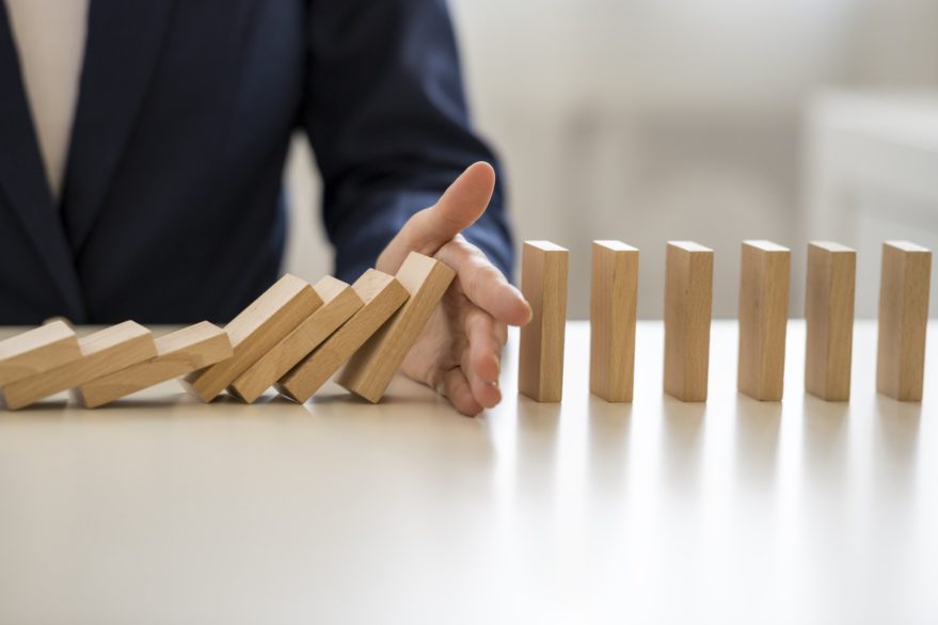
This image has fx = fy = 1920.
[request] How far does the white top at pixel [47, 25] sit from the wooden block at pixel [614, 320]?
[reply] 49 cm
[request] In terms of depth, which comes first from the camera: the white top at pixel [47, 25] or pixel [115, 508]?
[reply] pixel [115, 508]
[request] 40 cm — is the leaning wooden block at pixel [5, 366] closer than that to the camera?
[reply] no
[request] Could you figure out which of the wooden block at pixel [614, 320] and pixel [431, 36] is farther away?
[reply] pixel [431, 36]
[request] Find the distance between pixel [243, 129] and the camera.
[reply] 127 cm
